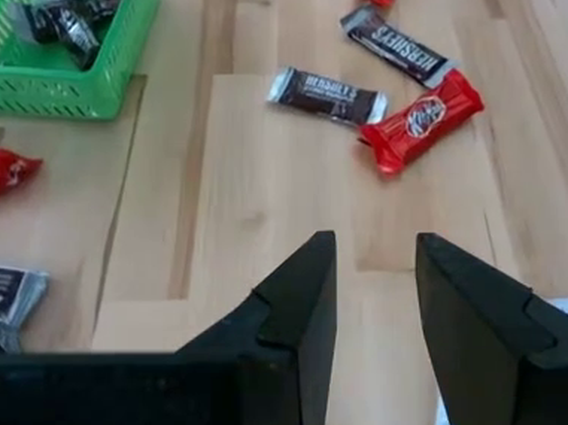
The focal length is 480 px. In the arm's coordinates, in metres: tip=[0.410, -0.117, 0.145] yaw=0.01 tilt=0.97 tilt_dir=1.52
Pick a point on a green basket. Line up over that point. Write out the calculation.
Green basket: pixel (6, 75)
Spot straight below the gripper: (331, 387)
Gap right in the image ≈ -0.174 m
Gap up in the image ≈ 0.136 m
Image right, in the arm's axes = (cos(yaw), sin(yaw)) = (cos(0.01), sin(0.01)) = (1.000, 0.010)
Image up, in the arm's axes = (-sin(yaw), cos(yaw)) = (-0.010, 1.000)
Move = gap right · image right + gap up · image up = -0.174 · (1.000, 0.010) + 0.136 · (-0.010, 1.000) = (-0.175, 0.134) m
New position = tip + move = (0.410, -0.117) + (-0.175, 0.134) = (0.235, 0.017) m
Length of the move = √((-0.175)² + 0.134²) = 0.220 m
Lined up before moving (within 0.02 m)? 0.220 ≥ 0.02, so no
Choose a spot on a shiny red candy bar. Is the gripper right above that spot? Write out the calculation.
Shiny red candy bar: pixel (400, 139)
Spot straight below the gripper: (331, 387)
Gap right in the image ≈ 0.039 m
Gap up in the image ≈ 0.137 m
Image right, in the arm's axes = (cos(yaw), sin(yaw)) = (cos(0.01), sin(0.01)) = (1.000, 0.010)
Image up, in the arm's axes = (-sin(yaw), cos(yaw)) = (-0.010, 1.000)
Move = gap right · image right + gap up · image up = 0.039 · (1.000, 0.010) + 0.137 · (-0.010, 1.000) = (0.038, 0.137) m
New position = tip + move = (0.410, -0.117) + (0.038, 0.137) = (0.448, 0.020) m
Length of the move = √(0.038² + 0.137²) = 0.142 m
Lined up (within 0.02 m)? 0.142 ≥ 0.02, so no
